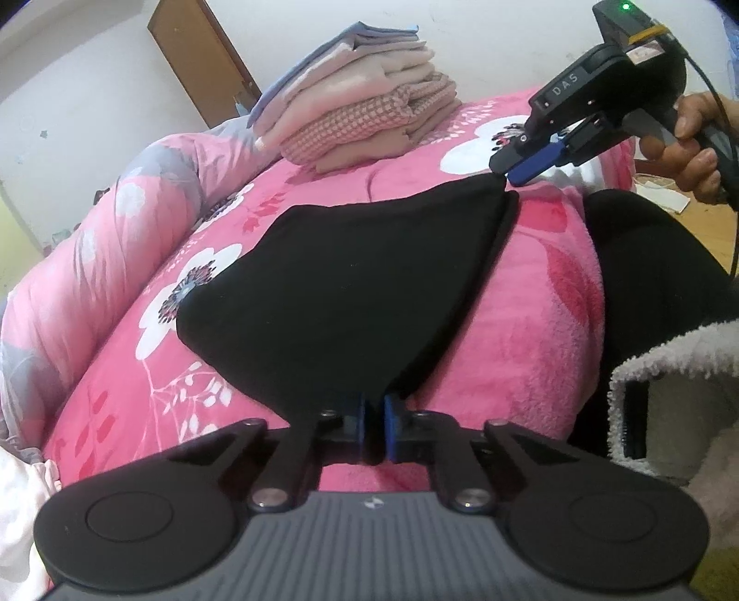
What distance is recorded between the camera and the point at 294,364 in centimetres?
21.1

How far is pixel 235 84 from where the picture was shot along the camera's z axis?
1.729 m

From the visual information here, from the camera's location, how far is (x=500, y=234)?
22.2cm

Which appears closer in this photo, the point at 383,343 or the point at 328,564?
the point at 328,564

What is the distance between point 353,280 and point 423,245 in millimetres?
56

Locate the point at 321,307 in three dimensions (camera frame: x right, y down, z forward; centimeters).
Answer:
(-3.6, -0.5, 23.8)

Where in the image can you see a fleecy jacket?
[669, 416]

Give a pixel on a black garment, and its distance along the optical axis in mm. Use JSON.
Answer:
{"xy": [350, 287], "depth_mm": 241}

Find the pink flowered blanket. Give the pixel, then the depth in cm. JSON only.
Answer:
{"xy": [530, 333], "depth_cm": 17.3}

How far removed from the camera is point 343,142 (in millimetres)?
514

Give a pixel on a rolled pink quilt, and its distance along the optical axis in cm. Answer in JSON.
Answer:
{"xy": [115, 222], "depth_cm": 58.1}

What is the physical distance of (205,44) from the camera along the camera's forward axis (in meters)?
1.526

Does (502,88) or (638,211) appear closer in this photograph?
(638,211)

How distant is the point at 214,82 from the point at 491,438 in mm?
2638

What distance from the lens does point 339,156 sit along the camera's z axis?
560mm

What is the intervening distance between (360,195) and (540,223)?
0.242 metres

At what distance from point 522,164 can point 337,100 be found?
334 millimetres

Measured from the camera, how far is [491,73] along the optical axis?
1.032 metres

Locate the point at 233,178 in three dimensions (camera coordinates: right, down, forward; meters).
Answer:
(-0.395, -0.387, 0.863)

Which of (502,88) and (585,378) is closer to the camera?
(585,378)

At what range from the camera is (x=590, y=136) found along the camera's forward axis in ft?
0.658
